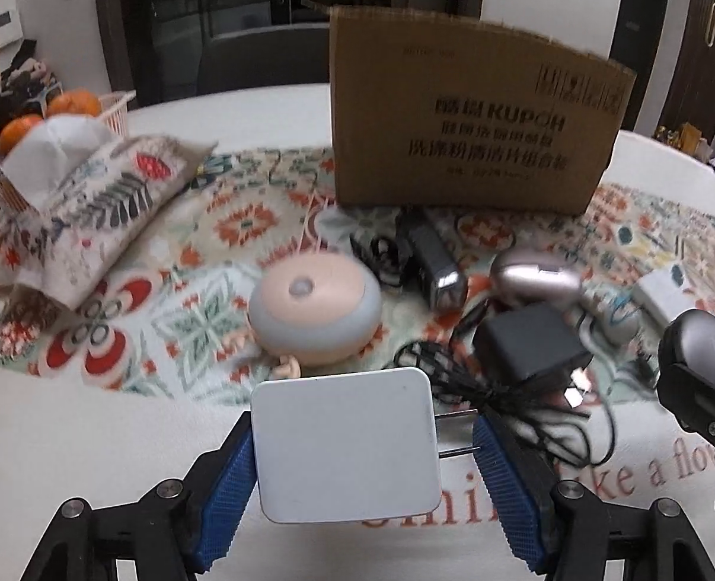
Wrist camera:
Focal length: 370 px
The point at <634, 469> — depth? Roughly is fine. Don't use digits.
fourteen centimetres
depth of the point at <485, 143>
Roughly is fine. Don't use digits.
twenty-four centimetres
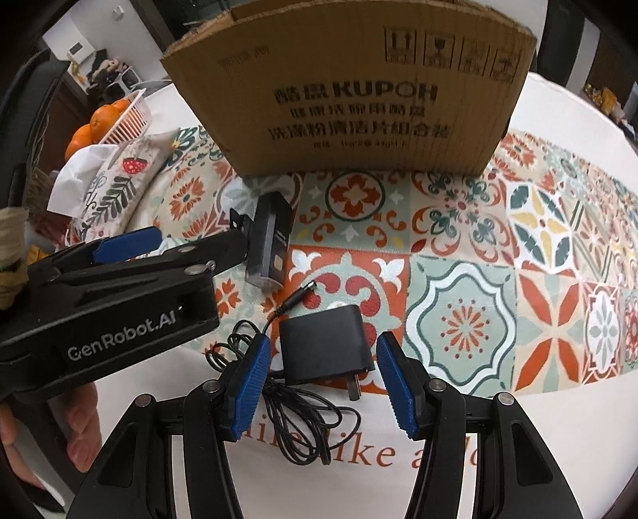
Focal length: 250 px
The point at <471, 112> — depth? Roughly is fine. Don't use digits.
eleven centimetres
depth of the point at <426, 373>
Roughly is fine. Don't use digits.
eight centimetres
